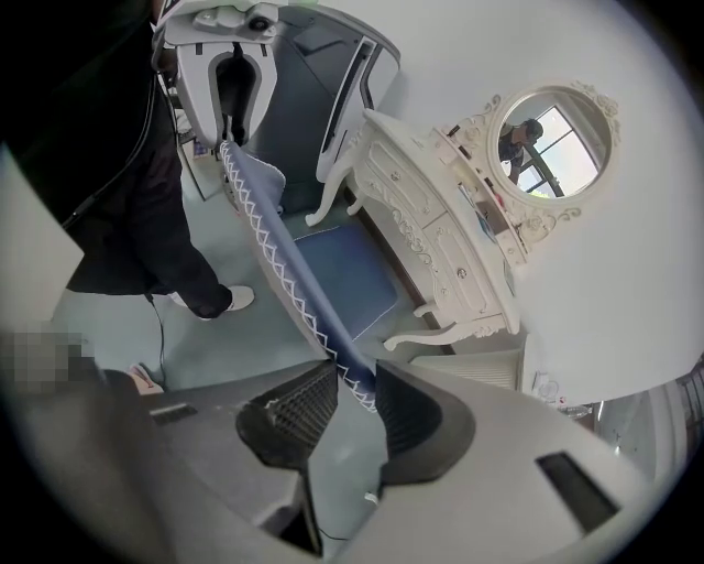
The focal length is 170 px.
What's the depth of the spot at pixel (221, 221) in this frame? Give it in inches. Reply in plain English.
31.7in or so.
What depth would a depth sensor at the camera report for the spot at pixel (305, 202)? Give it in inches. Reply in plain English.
Approximately 37.8in.
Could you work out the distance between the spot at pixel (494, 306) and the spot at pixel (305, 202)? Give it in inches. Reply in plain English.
It's about 43.2in.
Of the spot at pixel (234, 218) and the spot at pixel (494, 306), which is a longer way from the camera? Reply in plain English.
Farther: the spot at pixel (234, 218)
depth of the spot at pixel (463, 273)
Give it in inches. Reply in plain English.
Depth: 19.7in.
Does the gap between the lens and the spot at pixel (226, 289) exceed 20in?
yes
